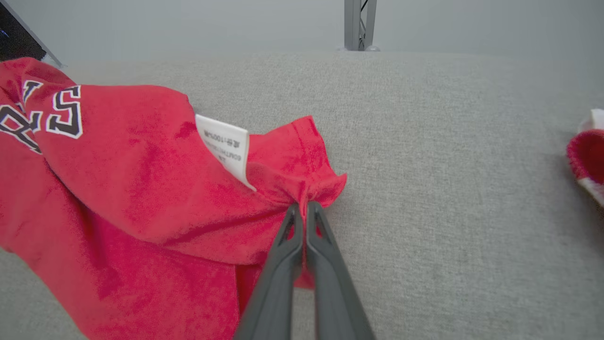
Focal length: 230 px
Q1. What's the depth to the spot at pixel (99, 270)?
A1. Somewhere near 134 mm.

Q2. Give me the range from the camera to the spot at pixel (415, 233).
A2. About 135 mm.

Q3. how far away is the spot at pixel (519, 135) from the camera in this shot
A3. Its depth is about 170 mm.

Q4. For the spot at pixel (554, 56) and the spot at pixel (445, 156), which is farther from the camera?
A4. I think the spot at pixel (554, 56).

